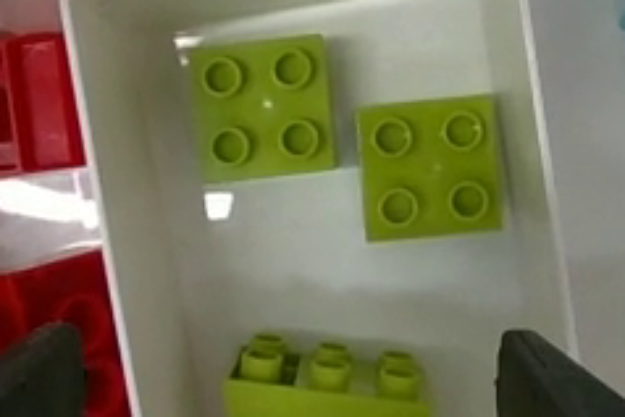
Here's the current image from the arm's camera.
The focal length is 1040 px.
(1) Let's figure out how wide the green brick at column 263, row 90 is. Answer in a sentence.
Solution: To fit around the green brick at column 263, row 90, the fingers should spread 3.0 centimeters.
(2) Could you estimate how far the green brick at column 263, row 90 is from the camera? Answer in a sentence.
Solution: Looking through the camera, the green brick at column 263, row 90 is about 23.7 centimeters away.
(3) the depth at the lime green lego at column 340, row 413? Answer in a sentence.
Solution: From where the picture was taken, the lime green lego at column 340, row 413 is about 23.2 centimeters away.
